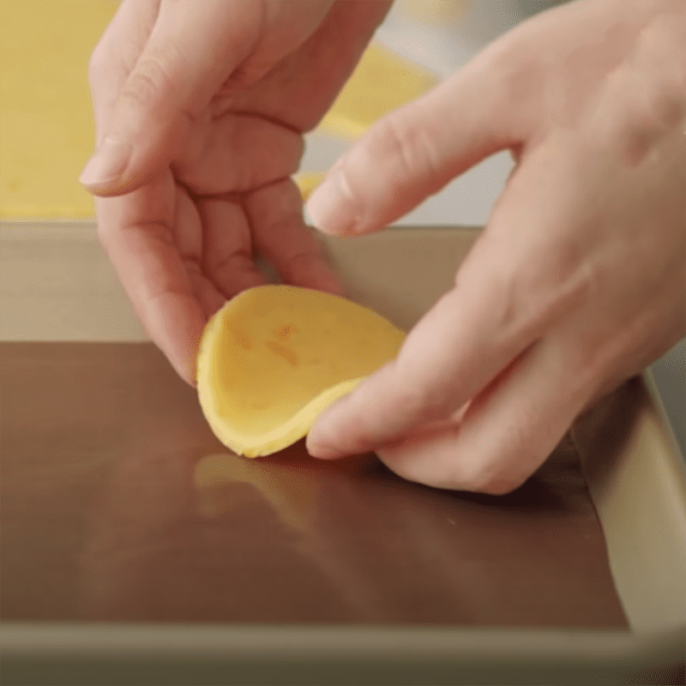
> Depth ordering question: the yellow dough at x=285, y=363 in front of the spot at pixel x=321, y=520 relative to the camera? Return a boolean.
False
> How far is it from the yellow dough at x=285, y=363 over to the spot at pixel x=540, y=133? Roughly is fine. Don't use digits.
One hundred two millimetres.
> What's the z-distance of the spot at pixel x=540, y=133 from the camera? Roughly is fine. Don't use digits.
Two hundred seventy-nine millimetres.
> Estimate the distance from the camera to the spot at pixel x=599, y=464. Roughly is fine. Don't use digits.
Three hundred twenty-two millimetres.
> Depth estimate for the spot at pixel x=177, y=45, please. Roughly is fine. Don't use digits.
Three hundred thirty-three millimetres.
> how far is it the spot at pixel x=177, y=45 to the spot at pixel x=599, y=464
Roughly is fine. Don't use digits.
One hundred fifty millimetres.
